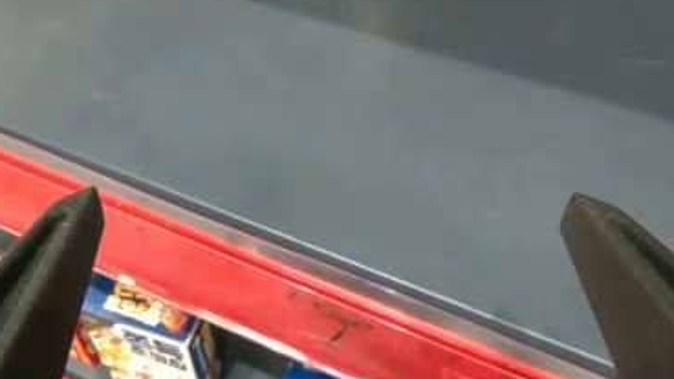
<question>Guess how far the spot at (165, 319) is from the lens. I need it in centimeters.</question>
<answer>Roughly 48.0 cm</answer>
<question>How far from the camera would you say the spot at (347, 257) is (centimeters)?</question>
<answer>Roughly 25.2 cm</answer>
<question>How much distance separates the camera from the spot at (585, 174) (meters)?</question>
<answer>Roughly 0.294 m</answer>
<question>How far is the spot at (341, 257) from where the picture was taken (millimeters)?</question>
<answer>Roughly 252 mm</answer>
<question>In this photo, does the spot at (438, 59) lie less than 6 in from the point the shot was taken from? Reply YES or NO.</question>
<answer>NO</answer>
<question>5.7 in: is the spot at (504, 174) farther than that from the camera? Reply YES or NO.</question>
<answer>YES</answer>
